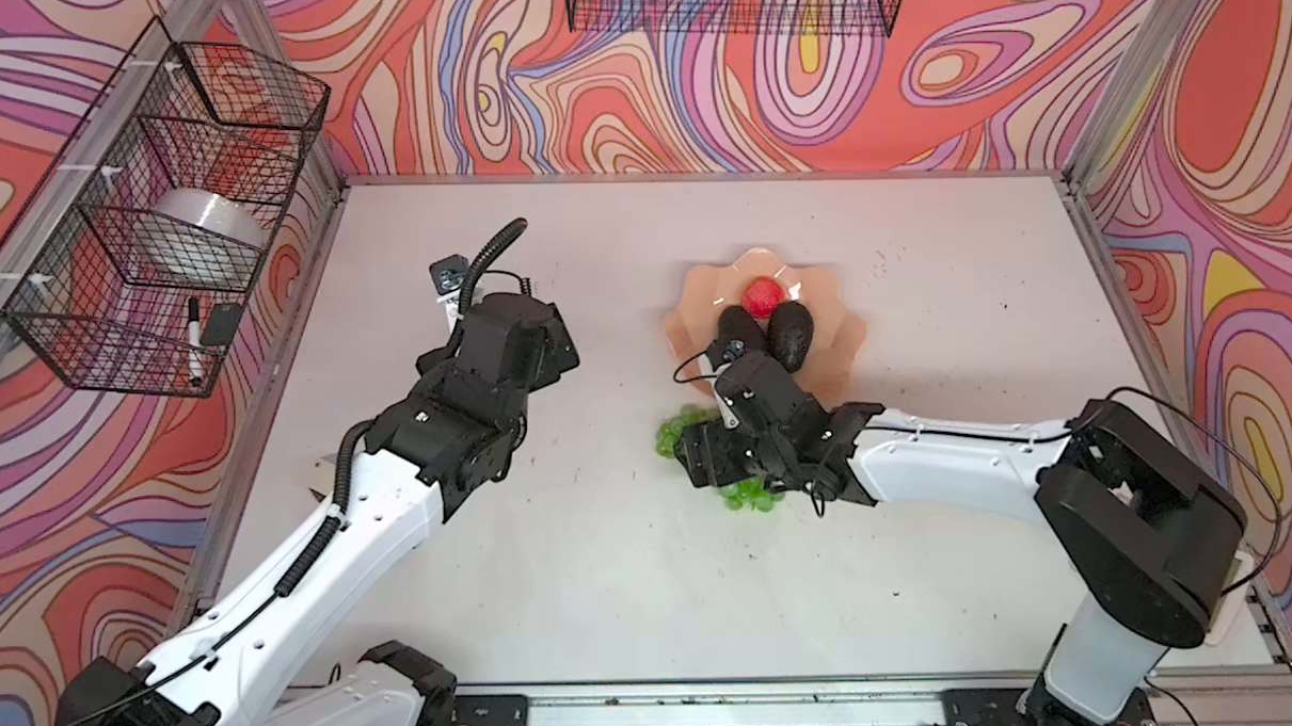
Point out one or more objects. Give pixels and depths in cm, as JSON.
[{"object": "silver tape roll", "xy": [205, 232], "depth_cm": 71.1}]
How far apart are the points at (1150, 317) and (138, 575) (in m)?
1.301
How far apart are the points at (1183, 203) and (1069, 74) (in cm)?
24.9
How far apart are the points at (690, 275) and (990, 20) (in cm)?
54.1
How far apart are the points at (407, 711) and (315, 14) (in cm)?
84.5
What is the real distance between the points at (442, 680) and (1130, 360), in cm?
91.3
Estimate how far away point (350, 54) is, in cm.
109.8
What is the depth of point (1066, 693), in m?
0.634
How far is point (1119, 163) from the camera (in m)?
1.187
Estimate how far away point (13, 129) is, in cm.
66.6
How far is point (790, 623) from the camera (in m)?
0.824
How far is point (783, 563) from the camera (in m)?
0.866
